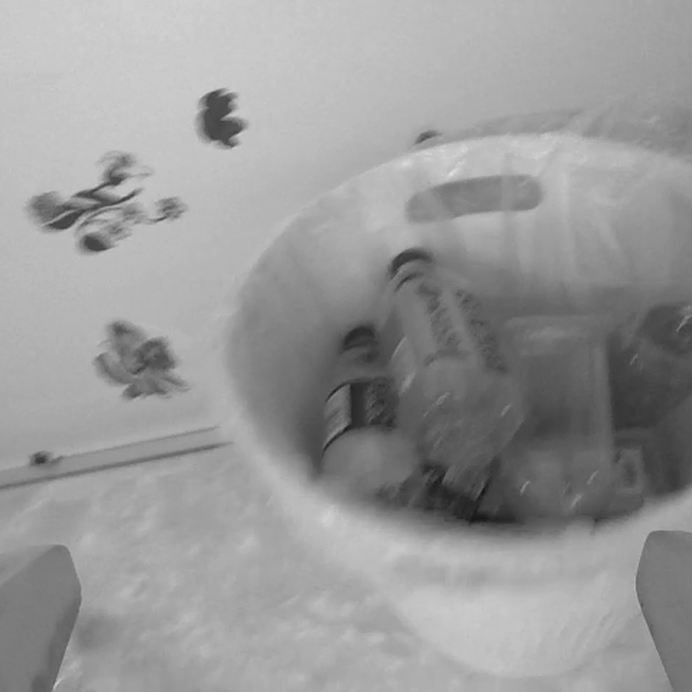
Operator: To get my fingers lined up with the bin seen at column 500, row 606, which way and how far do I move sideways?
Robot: Maybe 69 millimetres right.
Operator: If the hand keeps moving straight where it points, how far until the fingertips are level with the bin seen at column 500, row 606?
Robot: 113 millimetres ahead.
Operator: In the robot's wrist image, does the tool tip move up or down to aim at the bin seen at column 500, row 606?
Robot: Down, in its own frame.
